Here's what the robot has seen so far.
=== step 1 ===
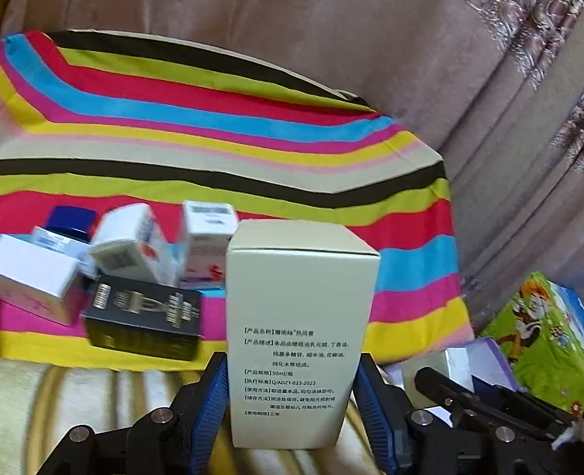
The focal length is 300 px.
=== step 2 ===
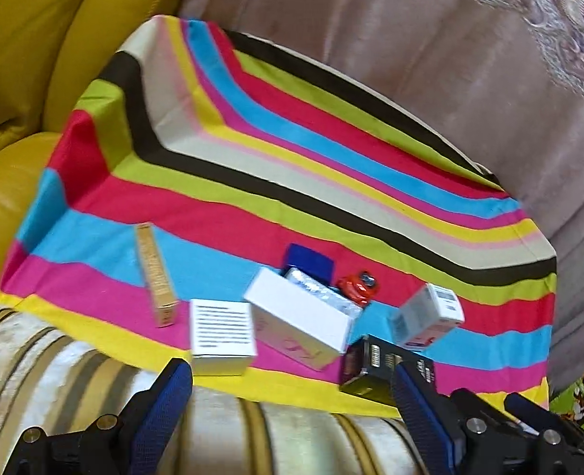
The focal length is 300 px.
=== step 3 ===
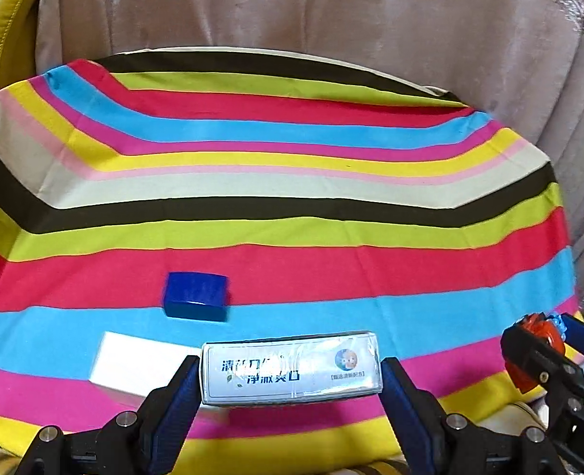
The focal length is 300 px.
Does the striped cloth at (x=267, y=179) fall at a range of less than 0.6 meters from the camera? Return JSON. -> {"result": true}
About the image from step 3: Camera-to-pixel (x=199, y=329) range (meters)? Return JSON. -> {"result_m": 0.209}
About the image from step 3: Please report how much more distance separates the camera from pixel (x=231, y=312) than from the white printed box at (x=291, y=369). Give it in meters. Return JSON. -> {"result_m": 0.126}
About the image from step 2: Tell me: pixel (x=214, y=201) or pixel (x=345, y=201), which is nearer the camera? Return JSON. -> {"result": "pixel (x=214, y=201)"}
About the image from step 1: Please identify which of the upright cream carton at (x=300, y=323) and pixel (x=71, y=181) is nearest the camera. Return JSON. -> {"result": "upright cream carton at (x=300, y=323)"}
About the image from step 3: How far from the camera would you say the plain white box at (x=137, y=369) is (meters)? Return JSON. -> {"result_m": 0.139}
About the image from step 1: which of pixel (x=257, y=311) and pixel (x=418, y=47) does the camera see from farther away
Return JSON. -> {"result": "pixel (x=418, y=47)"}
